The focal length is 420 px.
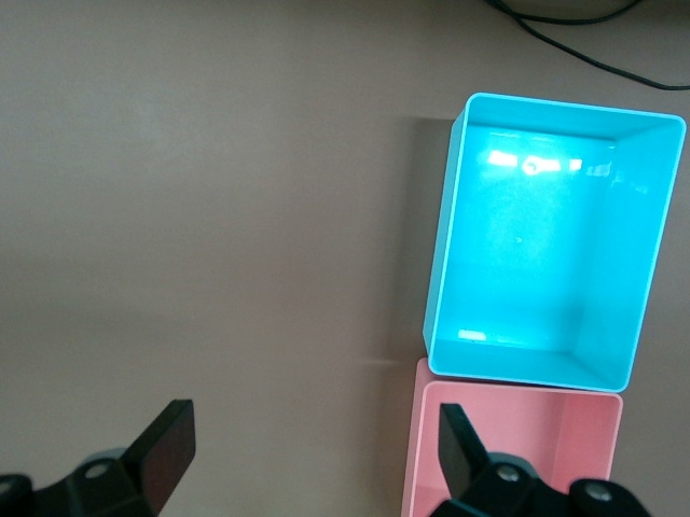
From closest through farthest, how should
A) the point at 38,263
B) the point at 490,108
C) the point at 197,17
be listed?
1. the point at 490,108
2. the point at 197,17
3. the point at 38,263

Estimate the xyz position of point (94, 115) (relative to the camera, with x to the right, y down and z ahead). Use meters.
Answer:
(-0.337, -0.192, 0.550)

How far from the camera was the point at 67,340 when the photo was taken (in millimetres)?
594

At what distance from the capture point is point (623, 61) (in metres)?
0.537

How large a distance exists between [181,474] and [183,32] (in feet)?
1.839

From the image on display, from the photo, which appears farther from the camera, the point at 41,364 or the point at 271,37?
the point at 41,364

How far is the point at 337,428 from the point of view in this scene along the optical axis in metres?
0.611

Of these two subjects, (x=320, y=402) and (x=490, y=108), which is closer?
(x=490, y=108)

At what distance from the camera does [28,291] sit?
22.97 inches

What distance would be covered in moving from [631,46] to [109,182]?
2.334 ft

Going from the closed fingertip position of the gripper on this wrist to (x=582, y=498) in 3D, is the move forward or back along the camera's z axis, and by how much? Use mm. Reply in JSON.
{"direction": "back", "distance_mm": 69}

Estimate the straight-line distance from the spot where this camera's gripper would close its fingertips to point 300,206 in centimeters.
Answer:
42.7

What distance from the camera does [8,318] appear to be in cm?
58.9

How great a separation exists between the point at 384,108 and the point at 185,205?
296 millimetres

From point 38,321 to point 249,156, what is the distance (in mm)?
386

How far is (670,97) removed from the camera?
1.785ft

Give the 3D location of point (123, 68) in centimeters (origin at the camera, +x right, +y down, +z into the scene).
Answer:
(-29.4, -25.2, 54.1)

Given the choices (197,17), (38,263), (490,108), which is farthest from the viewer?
(38,263)

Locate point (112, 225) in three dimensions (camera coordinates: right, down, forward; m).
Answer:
(-0.323, -0.048, 0.570)

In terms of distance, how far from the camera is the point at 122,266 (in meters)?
0.579

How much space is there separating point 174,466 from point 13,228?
23.93 inches

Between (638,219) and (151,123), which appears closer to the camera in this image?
(638,219)

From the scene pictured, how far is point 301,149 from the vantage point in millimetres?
555

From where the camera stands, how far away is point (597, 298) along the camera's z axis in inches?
22.08

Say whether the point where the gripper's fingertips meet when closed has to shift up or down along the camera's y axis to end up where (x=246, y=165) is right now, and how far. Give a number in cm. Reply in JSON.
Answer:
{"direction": "up", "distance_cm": 18.7}

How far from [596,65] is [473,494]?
0.614 meters

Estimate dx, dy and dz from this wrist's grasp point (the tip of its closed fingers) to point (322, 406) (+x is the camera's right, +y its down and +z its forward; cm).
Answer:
(-2.5, 15.4, 44.3)
